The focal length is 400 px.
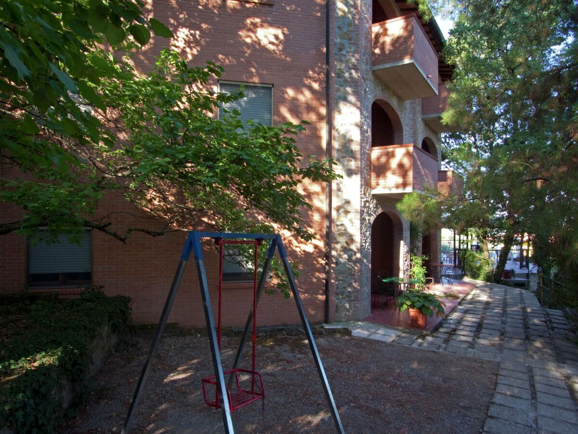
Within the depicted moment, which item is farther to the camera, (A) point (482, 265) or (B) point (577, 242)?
(A) point (482, 265)

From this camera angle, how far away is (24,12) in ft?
6.12

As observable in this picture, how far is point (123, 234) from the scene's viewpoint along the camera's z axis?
7785 millimetres

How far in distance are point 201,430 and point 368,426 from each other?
70.3 inches

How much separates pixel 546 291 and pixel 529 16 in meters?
9.13

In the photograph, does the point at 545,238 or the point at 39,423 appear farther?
the point at 545,238

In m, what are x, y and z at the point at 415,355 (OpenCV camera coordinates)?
(2.17, 2.37, 6.89)

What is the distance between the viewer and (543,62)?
23.3 ft

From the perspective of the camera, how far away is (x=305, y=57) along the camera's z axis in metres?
8.83

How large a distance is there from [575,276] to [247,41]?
25.7 feet

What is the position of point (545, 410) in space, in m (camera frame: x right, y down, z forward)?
(3.11, 2.33, 4.85)

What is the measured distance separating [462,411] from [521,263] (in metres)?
26.5

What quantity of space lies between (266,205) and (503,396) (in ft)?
13.8

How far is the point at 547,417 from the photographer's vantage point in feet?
15.3

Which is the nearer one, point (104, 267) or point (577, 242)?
point (577, 242)

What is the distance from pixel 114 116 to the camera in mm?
7730

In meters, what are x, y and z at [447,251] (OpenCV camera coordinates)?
(13.48, 2.98, 34.19)

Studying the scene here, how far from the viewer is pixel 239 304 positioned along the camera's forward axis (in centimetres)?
824

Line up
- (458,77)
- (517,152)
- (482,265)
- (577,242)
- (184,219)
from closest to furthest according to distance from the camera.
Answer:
1. (577,242)
2. (517,152)
3. (184,219)
4. (458,77)
5. (482,265)

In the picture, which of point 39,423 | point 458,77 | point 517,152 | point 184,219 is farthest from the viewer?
point 458,77

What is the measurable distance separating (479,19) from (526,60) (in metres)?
1.28

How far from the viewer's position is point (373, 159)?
10.1m

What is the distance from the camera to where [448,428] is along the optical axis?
432 centimetres
